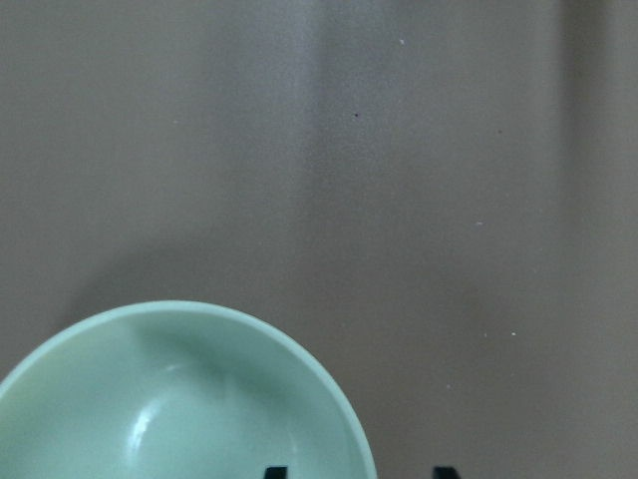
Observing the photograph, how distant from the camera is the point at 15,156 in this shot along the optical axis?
213mm

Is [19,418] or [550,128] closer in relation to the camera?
[19,418]

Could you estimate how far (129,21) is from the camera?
222mm

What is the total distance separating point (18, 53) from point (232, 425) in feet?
0.657

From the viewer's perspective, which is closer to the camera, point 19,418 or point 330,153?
point 19,418

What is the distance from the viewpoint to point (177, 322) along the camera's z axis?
160 mm

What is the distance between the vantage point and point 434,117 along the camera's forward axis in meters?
0.222

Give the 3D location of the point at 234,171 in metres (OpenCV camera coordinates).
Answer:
(-0.040, -0.031, 0.215)

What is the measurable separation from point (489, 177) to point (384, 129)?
2.17 inches

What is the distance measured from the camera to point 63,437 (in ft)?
0.572

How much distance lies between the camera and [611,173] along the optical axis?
0.725 ft

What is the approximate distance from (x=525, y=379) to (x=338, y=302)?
9.1 cm

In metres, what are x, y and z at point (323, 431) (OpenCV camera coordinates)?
(0.001, 0.071, 0.169)

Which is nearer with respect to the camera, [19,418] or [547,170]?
[19,418]

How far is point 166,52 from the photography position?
221mm

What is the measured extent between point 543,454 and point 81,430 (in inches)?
7.70

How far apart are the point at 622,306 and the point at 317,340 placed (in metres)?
0.142

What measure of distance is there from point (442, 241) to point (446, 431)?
84 mm

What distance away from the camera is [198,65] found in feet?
0.724

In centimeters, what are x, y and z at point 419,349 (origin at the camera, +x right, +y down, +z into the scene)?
(4.5, 5.0, 20.8)

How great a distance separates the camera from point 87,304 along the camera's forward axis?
0.206 m
